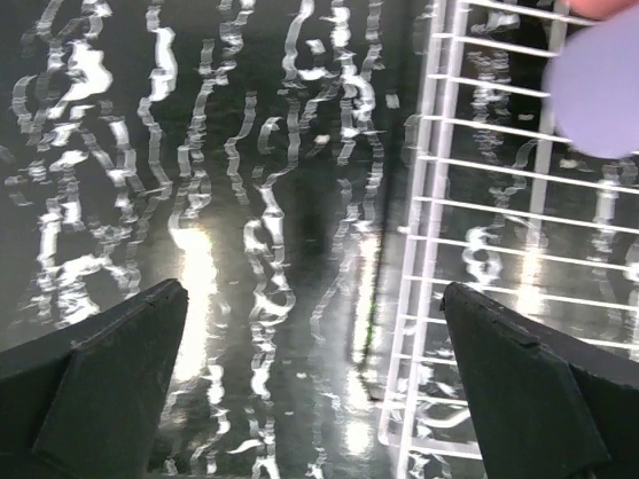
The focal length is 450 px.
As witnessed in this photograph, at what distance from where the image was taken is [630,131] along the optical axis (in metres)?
0.255

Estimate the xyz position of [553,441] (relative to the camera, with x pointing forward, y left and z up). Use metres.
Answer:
(0.084, -0.044, -0.038)

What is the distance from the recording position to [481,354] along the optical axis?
12.0 cm

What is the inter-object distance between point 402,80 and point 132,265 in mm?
240

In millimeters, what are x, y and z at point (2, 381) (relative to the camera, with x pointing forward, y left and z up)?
(65, 46, -21)

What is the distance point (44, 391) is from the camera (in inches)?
2.84

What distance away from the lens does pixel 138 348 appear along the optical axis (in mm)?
109

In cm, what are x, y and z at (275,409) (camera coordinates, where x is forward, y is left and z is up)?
(33.4, 3.3, -12.7)

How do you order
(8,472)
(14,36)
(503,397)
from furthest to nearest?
1. (14,36)
2. (503,397)
3. (8,472)

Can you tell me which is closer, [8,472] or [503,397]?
[8,472]

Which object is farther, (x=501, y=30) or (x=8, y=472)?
(x=501, y=30)

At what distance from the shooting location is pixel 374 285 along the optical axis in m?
0.334

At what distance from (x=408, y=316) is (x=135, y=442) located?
0.253m

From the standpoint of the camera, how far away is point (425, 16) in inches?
12.91

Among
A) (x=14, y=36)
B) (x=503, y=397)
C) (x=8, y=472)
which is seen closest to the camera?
(x=8, y=472)

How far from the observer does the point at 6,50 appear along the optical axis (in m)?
0.314

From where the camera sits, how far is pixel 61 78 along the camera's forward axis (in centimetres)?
31.7

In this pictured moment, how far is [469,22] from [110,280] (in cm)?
32.7

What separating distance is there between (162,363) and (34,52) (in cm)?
29.9

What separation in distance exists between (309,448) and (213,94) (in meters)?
0.272

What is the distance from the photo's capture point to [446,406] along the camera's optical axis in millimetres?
340

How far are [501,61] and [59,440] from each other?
1.168ft
